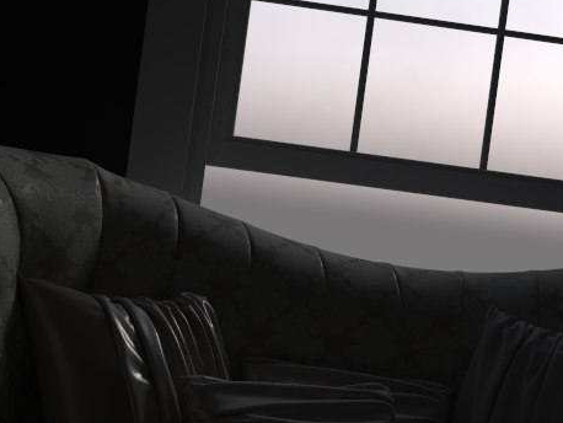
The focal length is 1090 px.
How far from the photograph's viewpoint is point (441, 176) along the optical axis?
3522mm

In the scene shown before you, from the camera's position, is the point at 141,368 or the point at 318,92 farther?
the point at 318,92

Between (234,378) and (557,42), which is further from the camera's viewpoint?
(557,42)

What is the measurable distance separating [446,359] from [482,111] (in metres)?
1.02

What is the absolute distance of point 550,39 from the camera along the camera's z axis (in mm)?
3570

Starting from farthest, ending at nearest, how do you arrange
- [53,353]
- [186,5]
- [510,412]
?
[186,5] > [510,412] > [53,353]

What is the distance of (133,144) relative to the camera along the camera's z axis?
336 centimetres

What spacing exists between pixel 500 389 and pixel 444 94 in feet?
3.96

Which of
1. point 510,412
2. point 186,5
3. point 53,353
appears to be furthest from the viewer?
point 186,5

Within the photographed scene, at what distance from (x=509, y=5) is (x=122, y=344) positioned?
1861 millimetres

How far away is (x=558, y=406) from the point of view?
255cm

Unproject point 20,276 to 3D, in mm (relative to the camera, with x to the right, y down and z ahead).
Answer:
(-596, 147, 2470)

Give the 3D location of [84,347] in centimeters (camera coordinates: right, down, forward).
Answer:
(-43, 30, 238)

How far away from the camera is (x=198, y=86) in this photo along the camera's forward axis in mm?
3419

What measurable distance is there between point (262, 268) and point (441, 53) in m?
1.11

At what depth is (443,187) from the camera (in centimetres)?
352

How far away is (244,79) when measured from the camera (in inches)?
138

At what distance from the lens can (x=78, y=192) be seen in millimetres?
2678

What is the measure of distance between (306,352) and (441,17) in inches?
51.6

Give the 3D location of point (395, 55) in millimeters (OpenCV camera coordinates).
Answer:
(366, -502, 3534)

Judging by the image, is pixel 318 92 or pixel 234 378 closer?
pixel 234 378

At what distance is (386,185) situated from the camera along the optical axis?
3.51 m

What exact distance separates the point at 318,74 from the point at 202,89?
0.39 metres
